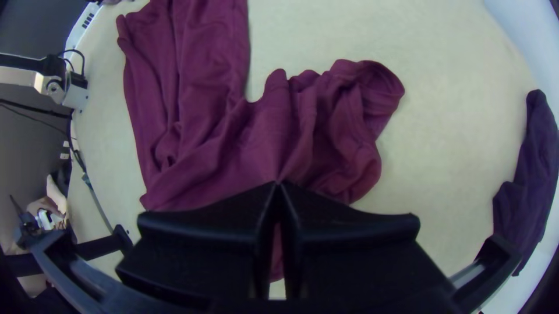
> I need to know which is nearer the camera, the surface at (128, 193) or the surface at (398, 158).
Closer: the surface at (398, 158)
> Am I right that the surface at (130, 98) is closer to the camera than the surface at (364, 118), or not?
nope
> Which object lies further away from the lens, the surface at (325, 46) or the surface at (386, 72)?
It's the surface at (325, 46).
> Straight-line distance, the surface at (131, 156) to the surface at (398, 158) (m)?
It comes to 0.336 m.
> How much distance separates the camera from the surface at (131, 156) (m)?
I'd say 0.230 m.
